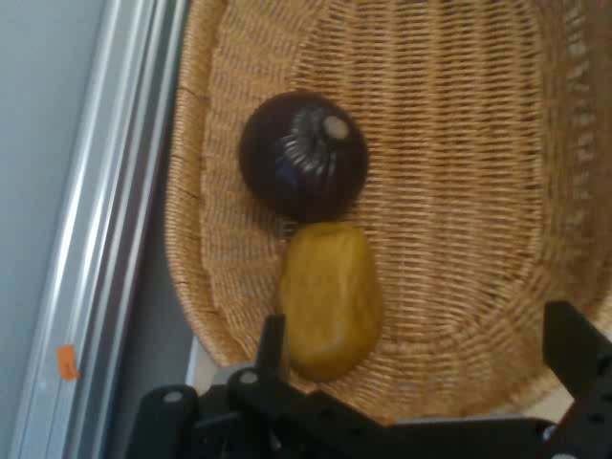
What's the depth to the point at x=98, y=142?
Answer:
Around 474 millimetres.
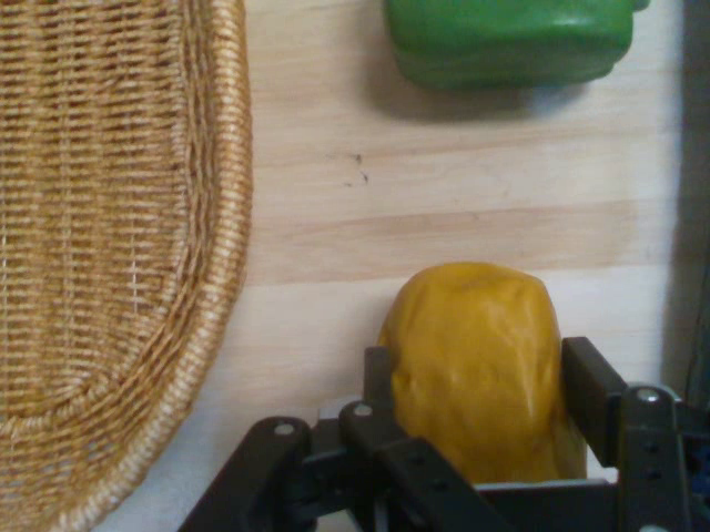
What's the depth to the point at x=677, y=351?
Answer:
Around 242 millimetres.
